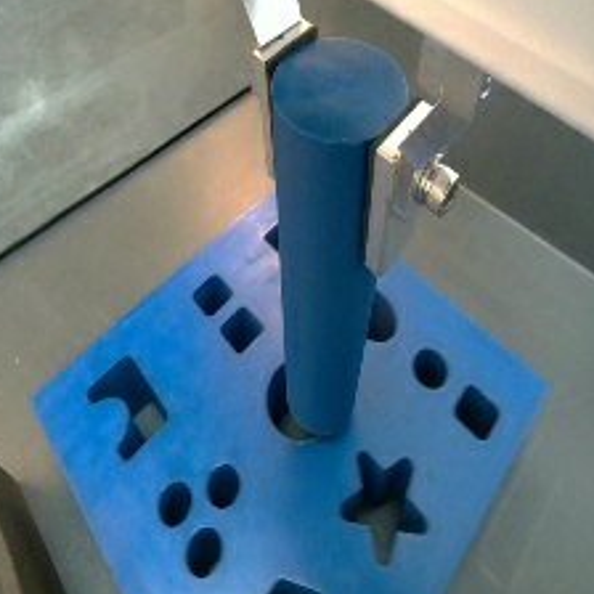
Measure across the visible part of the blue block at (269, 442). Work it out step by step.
Physical span ≈ 24.2 cm
Edges: (91, 350), (467, 545)
Span in pixels = √((467 − 91)² + (545 − 350)²) = 424 px
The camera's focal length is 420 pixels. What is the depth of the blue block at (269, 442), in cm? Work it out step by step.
Distance = focal length × physical span / span in pixels = 420 × 24.2 / 424 = 24.0 cm
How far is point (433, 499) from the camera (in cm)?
22.1
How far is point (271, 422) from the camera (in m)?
0.244
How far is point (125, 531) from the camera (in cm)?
21.4
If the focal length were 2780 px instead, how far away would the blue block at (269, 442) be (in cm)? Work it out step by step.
Distance = focal length × physical span / span in pixels = 2780 × 24.2 / 424 = 158.7 cm
